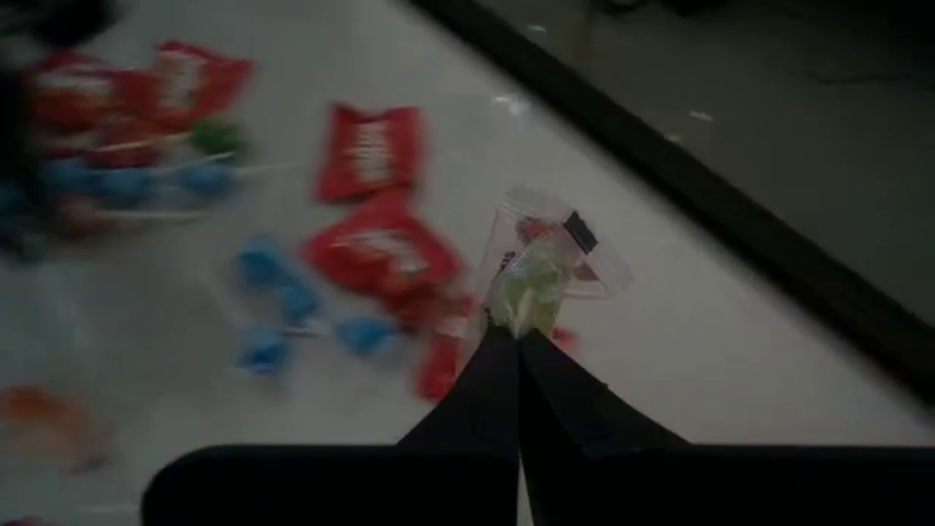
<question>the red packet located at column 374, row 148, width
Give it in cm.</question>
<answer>6.5 centimeters or so.</answer>
